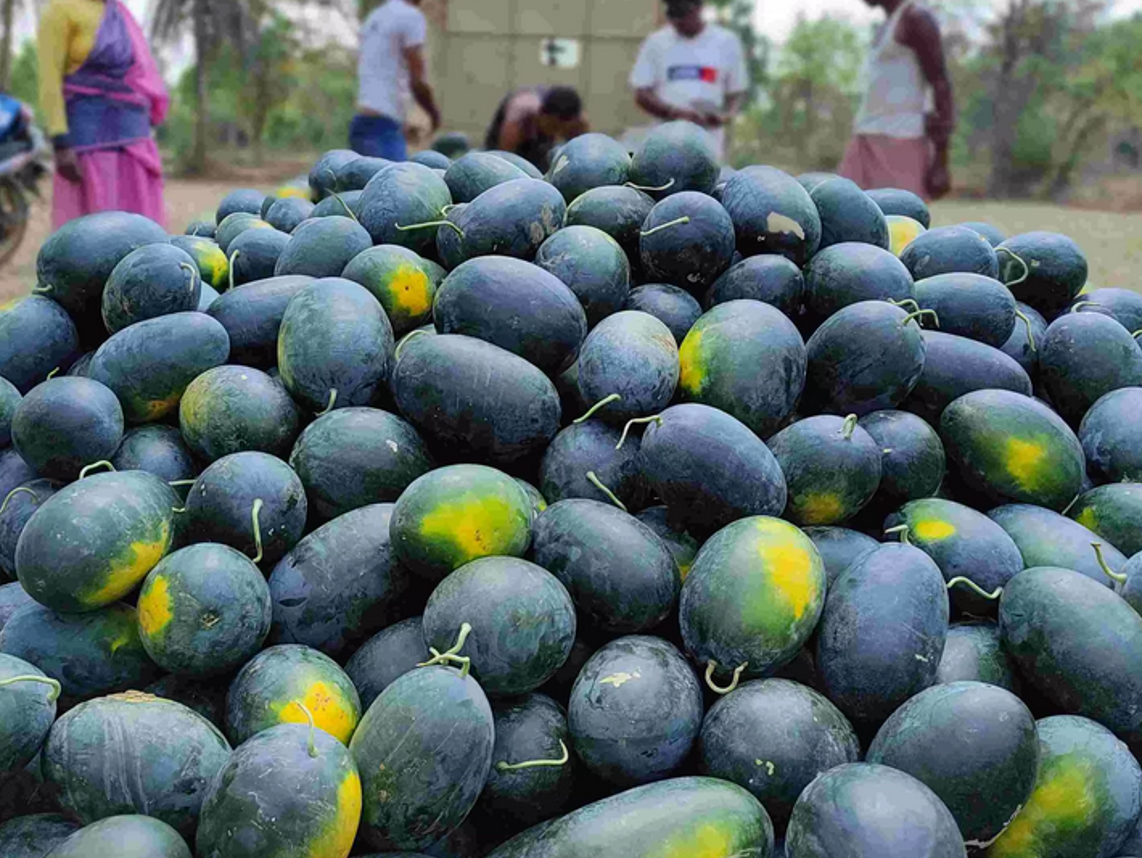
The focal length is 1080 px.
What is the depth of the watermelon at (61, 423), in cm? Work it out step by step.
Edge pixels: (11, 427), (124, 427)
Physical span ~ 18.9 cm
Span in the image = 124 - 11 = 113 px
Distance from the camera = focal length * physical span / span in the image = 1080 * 18.9 / 113 = 180.6 cm
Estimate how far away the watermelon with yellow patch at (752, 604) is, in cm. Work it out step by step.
Edge pixels: (752, 516), (752, 678)
Physical span ~ 23.3 cm
Span in the image = 678 - 516 = 162 px
Distance from the camera = focal length * physical span / span in the image = 1080 * 23.3 / 162 = 155.3 cm
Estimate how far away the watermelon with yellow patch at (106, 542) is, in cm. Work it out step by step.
Edge pixels: (17, 540), (173, 540)
Physical span ~ 22.7 cm
Span in the image = 173 - 17 = 156 px
Distance from the camera = focal length * physical span / span in the image = 1080 * 22.7 / 156 = 157.2 cm
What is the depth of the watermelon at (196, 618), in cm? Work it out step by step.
Edge pixels: (136, 610), (272, 610)
Physical span ~ 19.4 cm
Span in the image = 272 - 136 = 136 px
Distance from the camera = focal length * physical span / span in the image = 1080 * 19.4 / 136 = 154.1 cm
